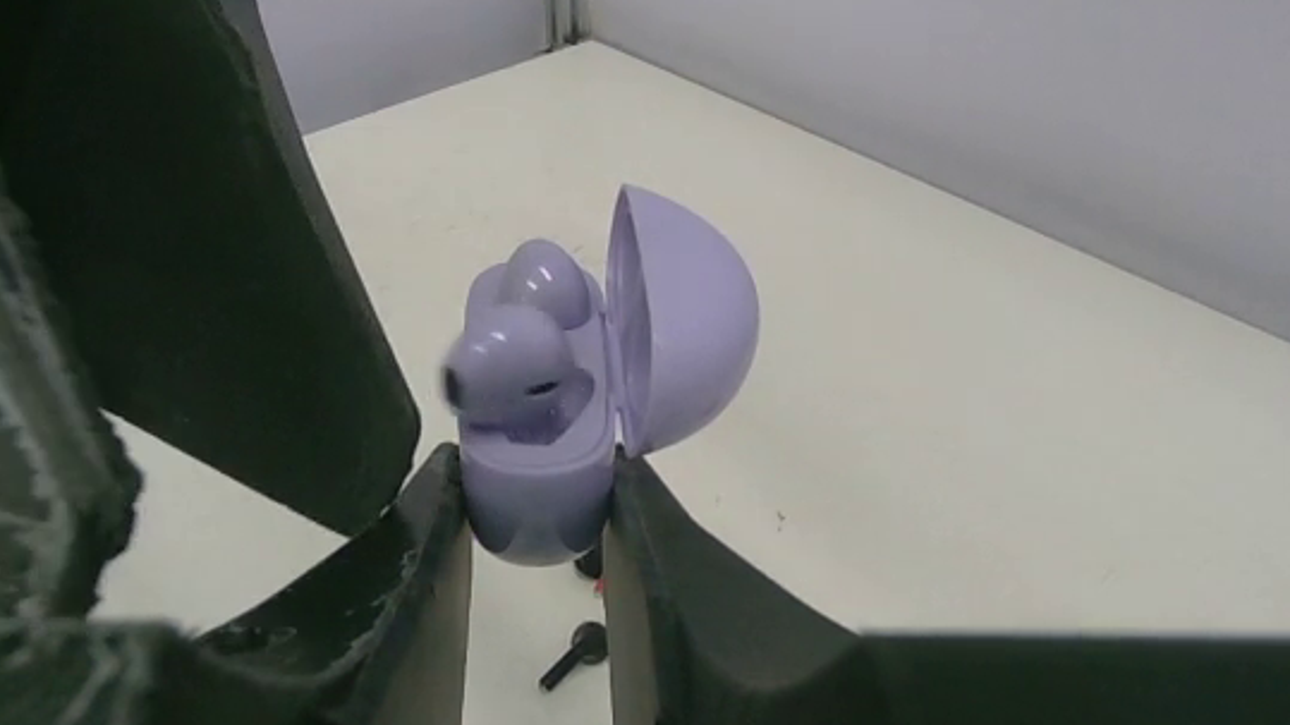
range to the lavender charging case located at (654, 360):
10.6 cm
the lavender charging case located at (654, 360) grip opening:
4.6 cm
